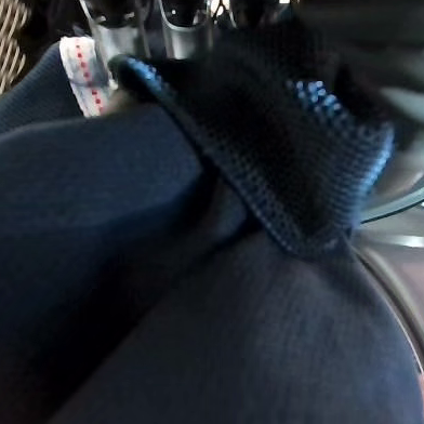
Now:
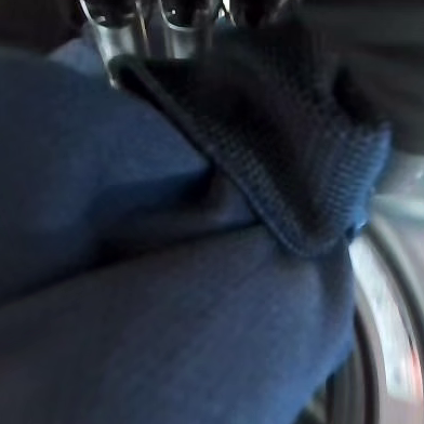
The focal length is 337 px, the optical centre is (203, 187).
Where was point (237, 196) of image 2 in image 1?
moved
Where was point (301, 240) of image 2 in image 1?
on the gripper
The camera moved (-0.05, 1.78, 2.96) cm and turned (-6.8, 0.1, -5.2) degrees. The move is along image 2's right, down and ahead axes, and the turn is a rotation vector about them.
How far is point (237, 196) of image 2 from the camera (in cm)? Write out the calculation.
In image 1: it moved, so can't triangulate
Depth by eye ≈ 6.5 cm
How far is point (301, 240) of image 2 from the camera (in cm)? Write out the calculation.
In image 1: it moves with the camera, so can't triangulate
Depth by eye ≈ 6.7 cm
